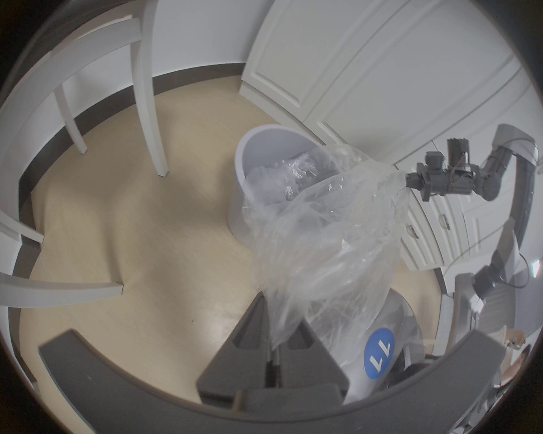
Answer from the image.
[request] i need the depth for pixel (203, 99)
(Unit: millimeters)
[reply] 525 mm.
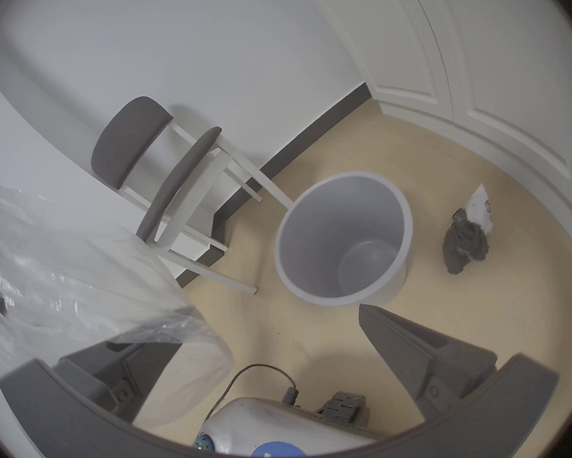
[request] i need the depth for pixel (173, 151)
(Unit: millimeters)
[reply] 730 mm.
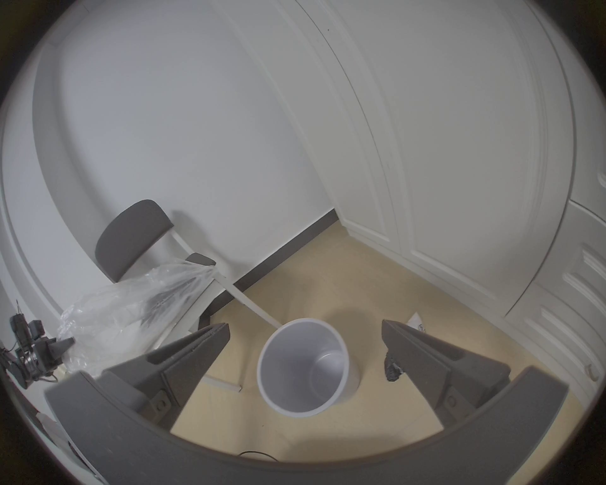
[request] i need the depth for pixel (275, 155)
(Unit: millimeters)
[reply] 805 mm.
